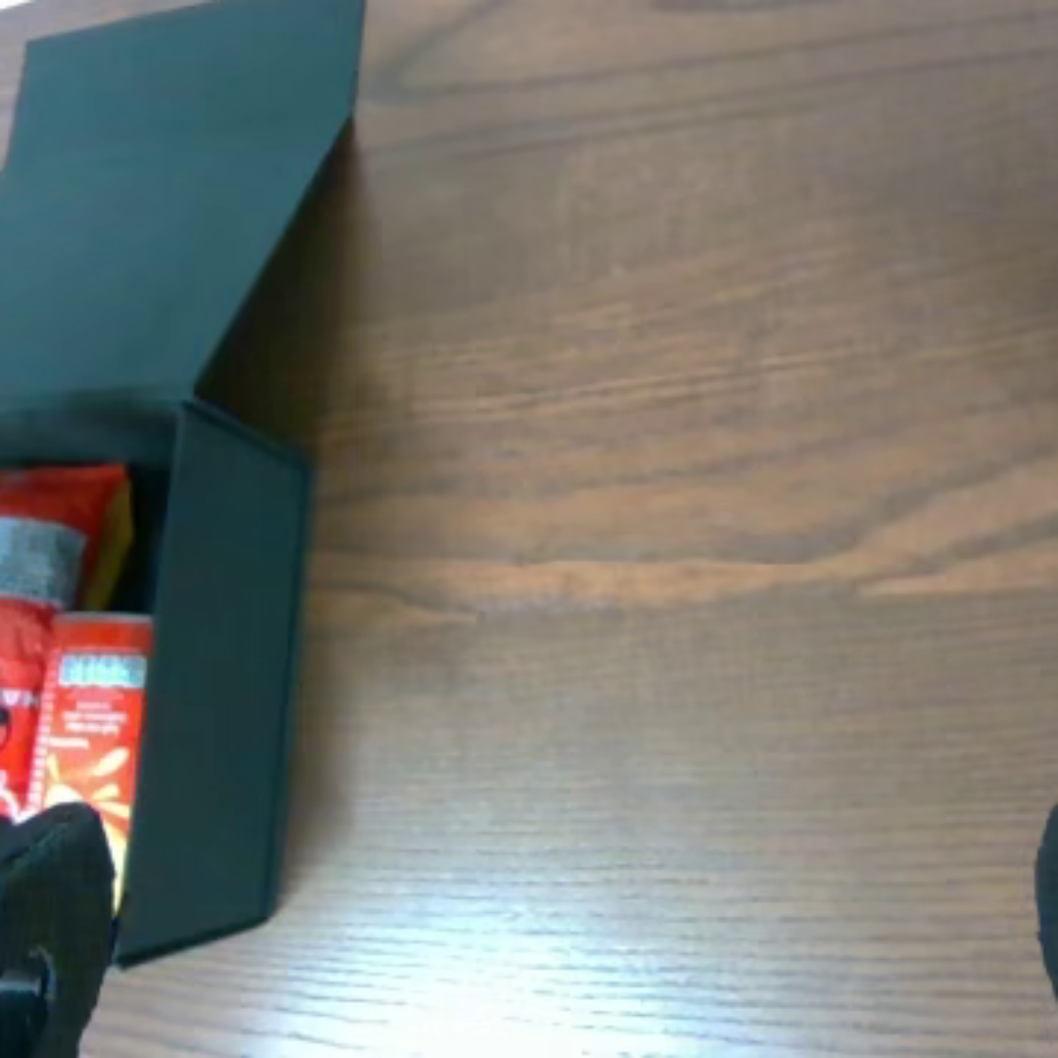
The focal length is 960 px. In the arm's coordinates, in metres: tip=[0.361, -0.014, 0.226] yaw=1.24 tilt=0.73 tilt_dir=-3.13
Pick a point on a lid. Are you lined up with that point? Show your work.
Lid: pixel (36, 342)
Going straight down, the gripper lands at: (771, 802)
Offset right in the image ≈ -0.260 m
Offset up in the image ≈ 0.166 m
Image right, in the arm's axes = (cos(yaw), sin(yaw)) = (cos(1.24), sin(1.24)) = (0.325, 0.946)
Image up, in the arm's axes = (-sin(yaw), cos(yaw)) = (-0.946, 0.325)
Move = offset right × image right + offset up × image up = -0.260 × (0.325, 0.946) + 0.166 × (-0.946, 0.325) = (-0.242, -0.192) m
Goal = tip + move = (0.361, -0.014) + (-0.242, -0.192) = (0.119, -0.206) m
Length of the move = √((-0.242)² + (-0.192)²) = 0.309 m
Lined up (within 0.02 m)? 0.309 ≥ 0.02, so no
